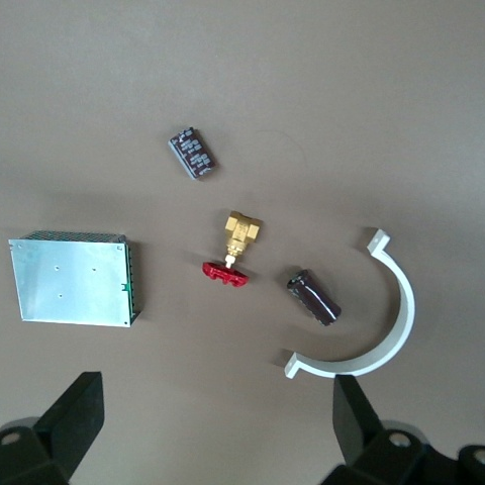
If the glossy brown cylinder at 312,296 were pushed straight toward the brass valve, which way would it move from the camera's view, right or left?
Options: right | left
left
If the glossy brown cylinder at 312,296 slid a bit leftward in the camera's view, would the room between it and the gripper become smaller or larger?
Options: smaller | larger
smaller
Which side edge of the frame is the grey metal box at 73,278 closest to: right or left?
Options: right | left
left
